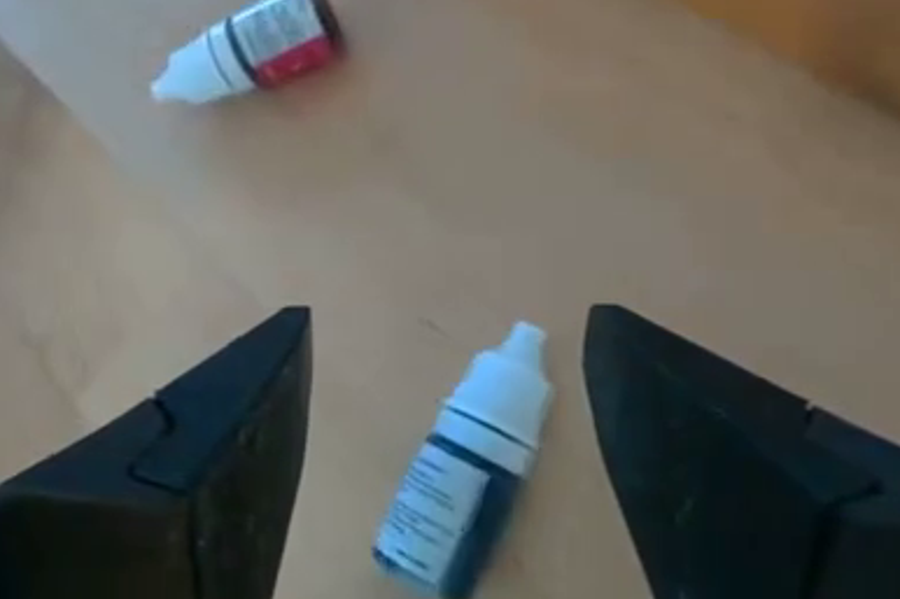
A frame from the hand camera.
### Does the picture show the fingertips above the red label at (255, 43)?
No.

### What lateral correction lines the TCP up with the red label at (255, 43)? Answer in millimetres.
35 mm left.

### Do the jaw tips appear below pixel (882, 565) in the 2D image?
No.

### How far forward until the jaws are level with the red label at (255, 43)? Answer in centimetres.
About 8.4 cm.

